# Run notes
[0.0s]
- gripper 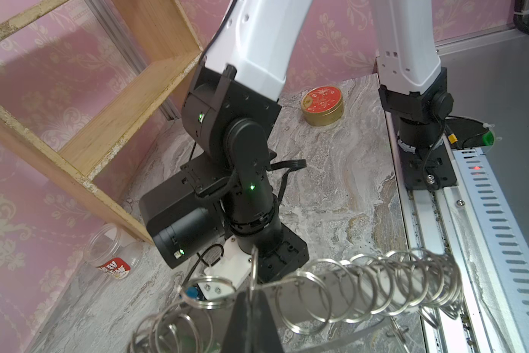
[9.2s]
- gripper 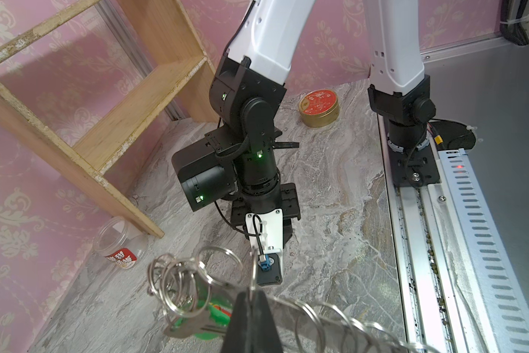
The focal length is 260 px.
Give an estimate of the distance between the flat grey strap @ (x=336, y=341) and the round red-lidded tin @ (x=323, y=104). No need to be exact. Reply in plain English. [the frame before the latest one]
The actual distance between the flat grey strap @ (x=336, y=341) and the round red-lidded tin @ (x=323, y=104) is close to 17 in.

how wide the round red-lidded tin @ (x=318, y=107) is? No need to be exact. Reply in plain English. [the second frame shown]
For the round red-lidded tin @ (x=318, y=107), the width is 4 in.

